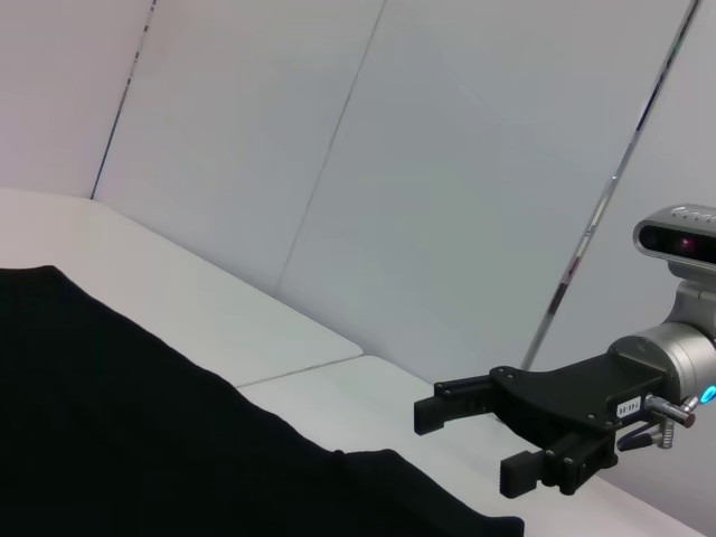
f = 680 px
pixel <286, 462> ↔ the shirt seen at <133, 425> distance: 12 cm
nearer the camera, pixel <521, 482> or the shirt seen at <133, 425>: pixel <521, 482>
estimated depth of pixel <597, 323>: 83 cm
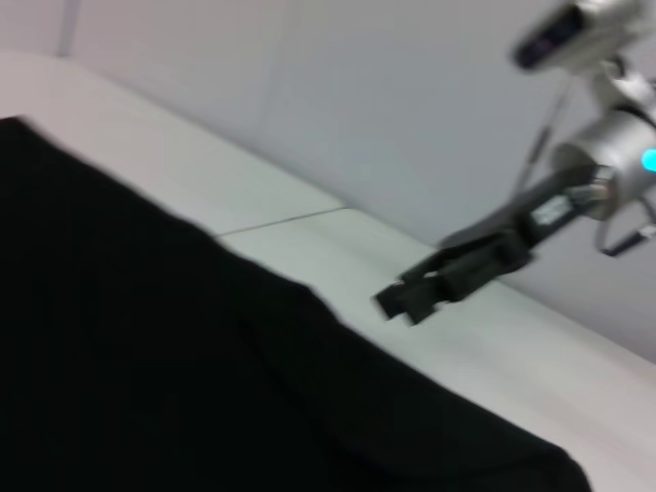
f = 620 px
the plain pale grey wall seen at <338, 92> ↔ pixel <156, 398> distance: 58 cm
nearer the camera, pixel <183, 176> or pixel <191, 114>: pixel <183, 176>
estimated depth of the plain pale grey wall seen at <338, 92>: 85 cm
